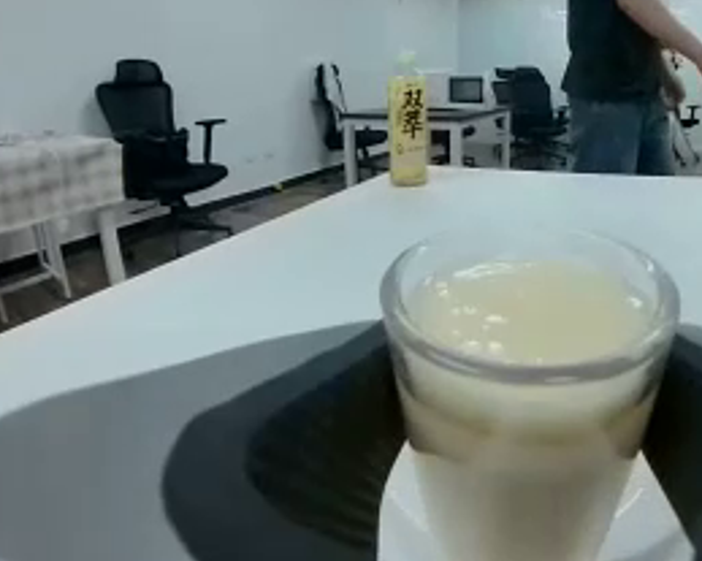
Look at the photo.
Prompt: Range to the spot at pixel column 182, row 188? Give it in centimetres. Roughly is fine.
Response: 230 centimetres.

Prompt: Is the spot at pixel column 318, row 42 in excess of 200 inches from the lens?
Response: Nope.

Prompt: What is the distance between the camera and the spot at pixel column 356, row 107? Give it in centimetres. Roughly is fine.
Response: 418 centimetres.

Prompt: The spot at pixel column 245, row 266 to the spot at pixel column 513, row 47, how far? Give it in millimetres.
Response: 5664 millimetres.

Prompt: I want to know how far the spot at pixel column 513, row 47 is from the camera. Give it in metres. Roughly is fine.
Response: 4.63 metres.

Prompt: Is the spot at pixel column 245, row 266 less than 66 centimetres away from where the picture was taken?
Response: Yep.

